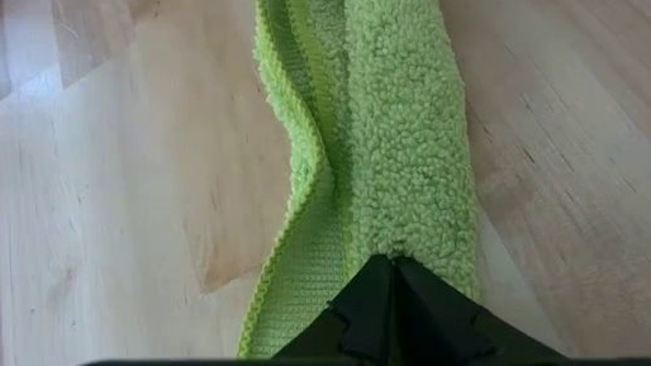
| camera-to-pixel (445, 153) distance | 10.4 centimeters |
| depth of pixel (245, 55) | 14.3 centimeters |
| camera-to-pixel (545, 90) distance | 10.2 centimeters |
